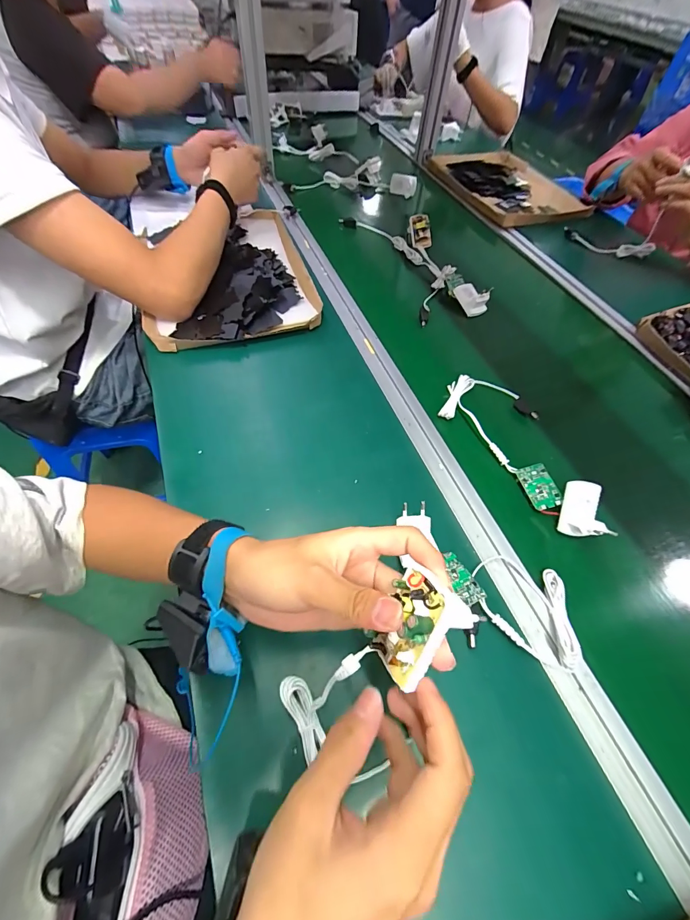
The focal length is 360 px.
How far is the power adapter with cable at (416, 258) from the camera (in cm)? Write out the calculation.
Opposite edges: (340, 220), (486, 311)
Real size: about 33.1 cm
Size in the image = sqrt((486 - 340)^2 + (311 - 220)^2) = 172 px
Depth = focal length * real size / size in the image = 360 * 33.1 / 172 = 69.3 cm
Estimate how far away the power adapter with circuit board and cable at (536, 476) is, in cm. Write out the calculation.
Opposite edges: (452, 381), (614, 535)
Real size: about 28.1 cm
Size in the image = sqrt((614 - 452)^2 + (535 - 381)^2) = 224 px
Depth = focal length * real size / size in the image = 360 * 28.1 / 224 = 45.2 cm
